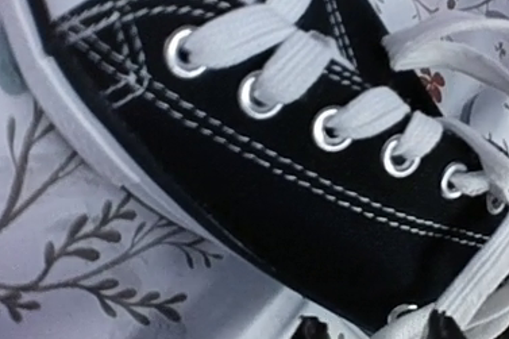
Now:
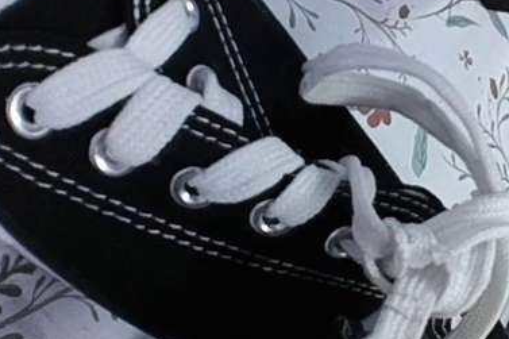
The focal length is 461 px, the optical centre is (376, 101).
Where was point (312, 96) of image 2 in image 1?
[401, 63]
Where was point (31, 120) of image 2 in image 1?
[186, 61]
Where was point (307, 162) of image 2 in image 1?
[413, 109]
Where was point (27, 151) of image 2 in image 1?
[179, 90]
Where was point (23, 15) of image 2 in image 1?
out of view
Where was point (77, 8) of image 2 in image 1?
out of view
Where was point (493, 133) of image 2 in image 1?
out of view
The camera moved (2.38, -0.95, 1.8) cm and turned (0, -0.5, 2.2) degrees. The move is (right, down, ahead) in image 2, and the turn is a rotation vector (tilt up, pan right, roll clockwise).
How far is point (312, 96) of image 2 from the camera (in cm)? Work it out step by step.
Same point in image 1: (401, 63)
Lens distortion: small
With the camera's turn undone = (401, 63) rotated by (0, 0.5, -2.2) degrees = (404, 62)
Disparity in x = 404 - 312 = 92 px
Pixels from centre = 404 - 376 = 28 px
Depth = (focal length * move right - pixels from centre * move ahead) / disparity = (461 * 2.38 - 28 * 1.8) / 92 = (1097.18 - 50.4) / 92 = 1046.78 / 92 = 11.4 cm
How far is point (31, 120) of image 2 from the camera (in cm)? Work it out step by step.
Same point in image 1: (186, 61)
Lens distortion: too large to triangulate
Depth by eye ≈ 6.4 cm
